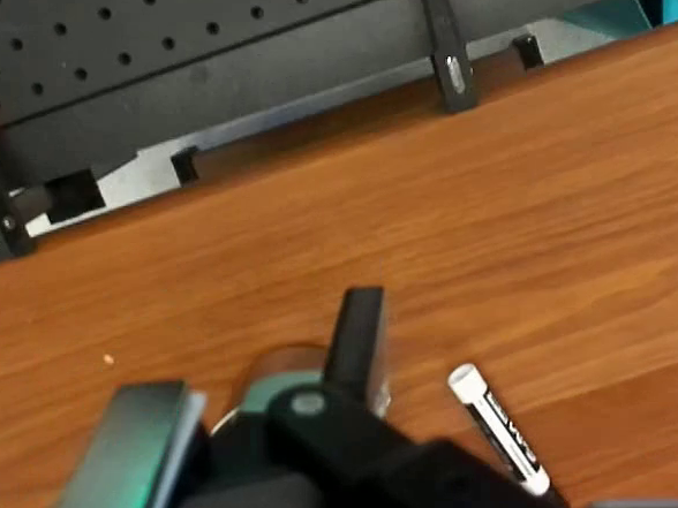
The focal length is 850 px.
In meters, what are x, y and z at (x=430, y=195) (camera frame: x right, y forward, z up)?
(0.053, 0.480, 0.034)

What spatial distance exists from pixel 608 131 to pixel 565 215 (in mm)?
54

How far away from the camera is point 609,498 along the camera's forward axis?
0.529 meters

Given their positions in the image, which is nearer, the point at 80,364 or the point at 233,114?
the point at 233,114

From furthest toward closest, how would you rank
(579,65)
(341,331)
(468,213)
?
1. (468,213)
2. (579,65)
3. (341,331)

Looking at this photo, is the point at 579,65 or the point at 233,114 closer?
the point at 579,65

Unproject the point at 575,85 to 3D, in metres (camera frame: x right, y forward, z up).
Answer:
(0.131, 0.451, 0.093)

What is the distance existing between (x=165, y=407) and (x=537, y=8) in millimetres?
393

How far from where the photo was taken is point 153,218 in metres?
0.505

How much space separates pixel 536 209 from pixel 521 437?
14.7 cm

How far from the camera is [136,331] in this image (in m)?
0.525

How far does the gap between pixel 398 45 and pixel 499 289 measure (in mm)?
153

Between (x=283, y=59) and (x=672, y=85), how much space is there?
21.7cm

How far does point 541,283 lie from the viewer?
0.489m

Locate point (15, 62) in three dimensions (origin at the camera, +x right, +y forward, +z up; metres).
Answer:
(-0.172, 0.488, 0.104)

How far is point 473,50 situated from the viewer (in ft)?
1.623

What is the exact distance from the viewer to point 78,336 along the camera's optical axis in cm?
53.0

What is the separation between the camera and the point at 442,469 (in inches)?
3.65

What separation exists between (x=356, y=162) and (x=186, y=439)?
1.242 ft

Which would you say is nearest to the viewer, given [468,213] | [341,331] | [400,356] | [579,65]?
[341,331]

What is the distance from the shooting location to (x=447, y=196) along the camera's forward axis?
479 mm

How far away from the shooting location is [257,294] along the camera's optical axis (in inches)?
20.08

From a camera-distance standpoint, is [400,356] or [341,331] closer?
[341,331]
